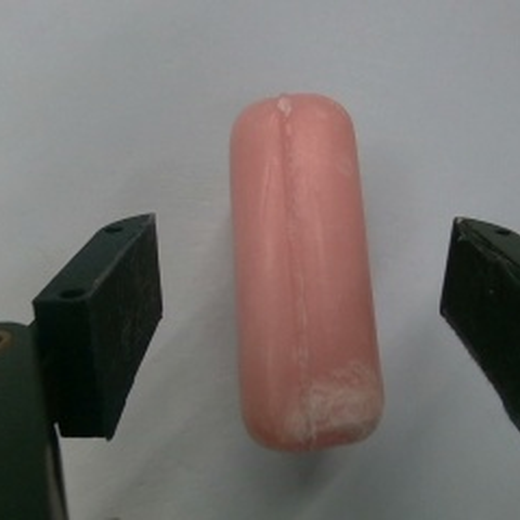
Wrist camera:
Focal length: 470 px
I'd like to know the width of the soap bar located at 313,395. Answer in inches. About 1.1 in.
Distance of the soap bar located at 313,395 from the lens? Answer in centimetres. Roughly 9.3 cm.
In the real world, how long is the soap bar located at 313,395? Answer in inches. Approximately 3.0 in.
